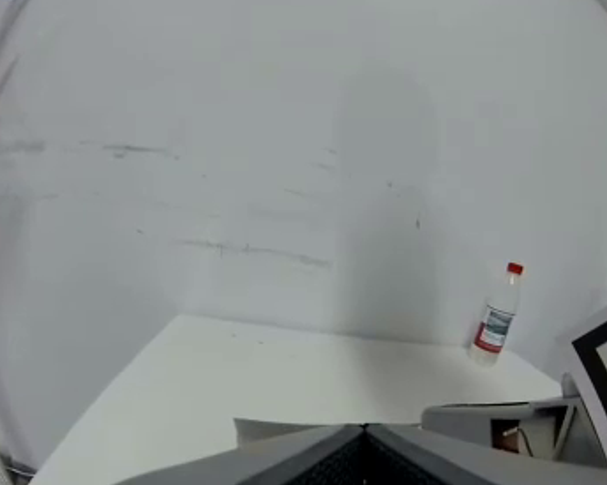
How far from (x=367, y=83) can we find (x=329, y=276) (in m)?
0.393

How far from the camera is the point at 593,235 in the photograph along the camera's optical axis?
53.7 cm

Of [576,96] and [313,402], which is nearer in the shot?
[313,402]

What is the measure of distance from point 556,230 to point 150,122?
99.1cm

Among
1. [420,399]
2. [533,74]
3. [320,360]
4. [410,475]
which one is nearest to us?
[410,475]

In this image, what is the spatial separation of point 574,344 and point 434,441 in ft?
0.264

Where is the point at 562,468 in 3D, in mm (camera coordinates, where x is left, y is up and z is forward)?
(-71, -63, 36)

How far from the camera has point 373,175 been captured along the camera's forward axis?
511 millimetres

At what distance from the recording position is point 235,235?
51.1 cm

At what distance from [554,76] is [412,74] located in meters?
0.479

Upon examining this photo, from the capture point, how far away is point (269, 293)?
1.704ft

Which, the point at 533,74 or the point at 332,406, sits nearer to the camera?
the point at 332,406

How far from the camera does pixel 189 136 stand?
496mm

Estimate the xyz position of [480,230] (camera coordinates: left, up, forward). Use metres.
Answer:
(-0.398, 0.040, 0.524)

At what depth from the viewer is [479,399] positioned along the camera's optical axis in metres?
0.336

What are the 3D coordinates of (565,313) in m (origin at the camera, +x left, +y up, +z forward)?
(-0.793, -0.191, 0.549)

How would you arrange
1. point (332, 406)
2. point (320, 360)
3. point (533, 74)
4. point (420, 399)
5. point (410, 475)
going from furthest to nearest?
point (533, 74)
point (320, 360)
point (420, 399)
point (332, 406)
point (410, 475)

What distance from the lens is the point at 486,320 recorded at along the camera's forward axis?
0.451m

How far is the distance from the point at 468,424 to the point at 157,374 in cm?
36.4

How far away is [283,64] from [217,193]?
0.275 m

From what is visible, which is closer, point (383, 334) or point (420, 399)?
point (420, 399)

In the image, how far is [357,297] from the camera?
525 millimetres

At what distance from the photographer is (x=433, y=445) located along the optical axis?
67 mm
